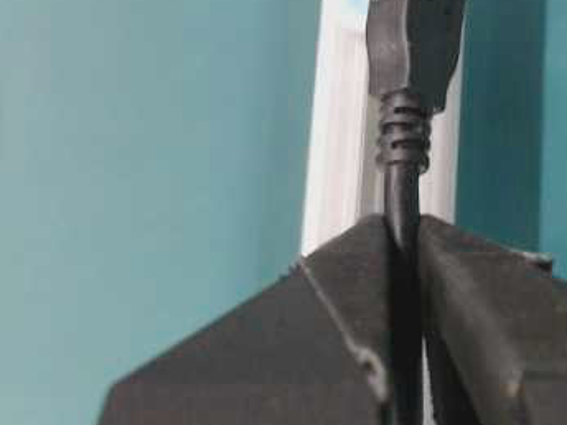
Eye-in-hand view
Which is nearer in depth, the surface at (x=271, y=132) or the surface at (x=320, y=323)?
the surface at (x=320, y=323)
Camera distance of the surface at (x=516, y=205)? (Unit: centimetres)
23.5cm
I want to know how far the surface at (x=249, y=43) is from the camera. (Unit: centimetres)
24.9cm
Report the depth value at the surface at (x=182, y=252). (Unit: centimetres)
23.6cm
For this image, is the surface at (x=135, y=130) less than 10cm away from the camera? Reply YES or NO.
NO
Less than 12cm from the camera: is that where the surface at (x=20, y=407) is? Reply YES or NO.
NO
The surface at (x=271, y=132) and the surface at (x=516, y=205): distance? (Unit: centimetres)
5.7cm
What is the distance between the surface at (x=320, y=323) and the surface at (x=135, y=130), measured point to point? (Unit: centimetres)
15.6cm
